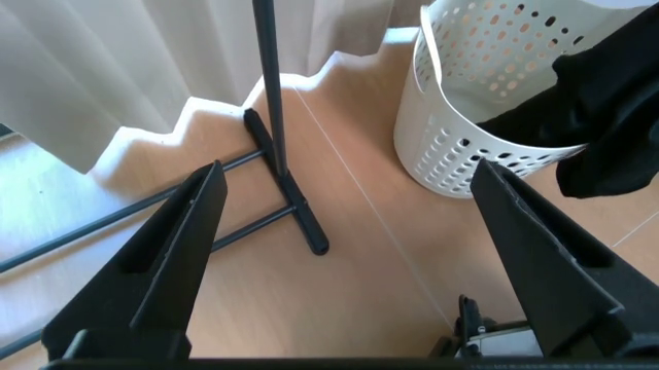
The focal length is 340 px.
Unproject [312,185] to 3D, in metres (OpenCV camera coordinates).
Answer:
(-0.037, 0.000, 0.820)

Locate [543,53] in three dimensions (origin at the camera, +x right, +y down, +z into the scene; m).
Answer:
(0.482, -0.296, 0.748)

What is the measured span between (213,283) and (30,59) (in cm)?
50.9

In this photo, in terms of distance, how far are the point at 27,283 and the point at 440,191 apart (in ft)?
3.00

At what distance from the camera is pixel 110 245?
72.8 cm

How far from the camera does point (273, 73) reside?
0.46 meters

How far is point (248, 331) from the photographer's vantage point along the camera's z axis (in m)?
0.68

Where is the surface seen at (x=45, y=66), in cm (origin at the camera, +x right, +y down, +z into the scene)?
(-48.0, -20.3, 56.6)

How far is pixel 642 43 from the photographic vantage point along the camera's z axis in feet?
1.38

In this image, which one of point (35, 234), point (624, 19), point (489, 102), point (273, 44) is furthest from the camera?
point (489, 102)

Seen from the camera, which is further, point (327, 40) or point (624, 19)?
point (327, 40)

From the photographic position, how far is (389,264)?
2.496 ft

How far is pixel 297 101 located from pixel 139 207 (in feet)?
1.53

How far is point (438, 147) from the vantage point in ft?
2.10

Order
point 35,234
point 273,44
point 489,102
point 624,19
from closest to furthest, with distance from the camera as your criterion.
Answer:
point 273,44 → point 624,19 → point 35,234 → point 489,102

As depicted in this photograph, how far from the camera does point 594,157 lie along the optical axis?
0.53 metres

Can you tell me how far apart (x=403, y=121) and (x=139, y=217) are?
62.5cm

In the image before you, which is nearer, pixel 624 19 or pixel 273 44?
pixel 273 44

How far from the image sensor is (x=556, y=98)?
0.54m

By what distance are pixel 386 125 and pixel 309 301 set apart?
48.8 centimetres

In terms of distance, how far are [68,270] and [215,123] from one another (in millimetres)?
457

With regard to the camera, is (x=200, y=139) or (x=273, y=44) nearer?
(x=273, y=44)

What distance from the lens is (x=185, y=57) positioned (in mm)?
714
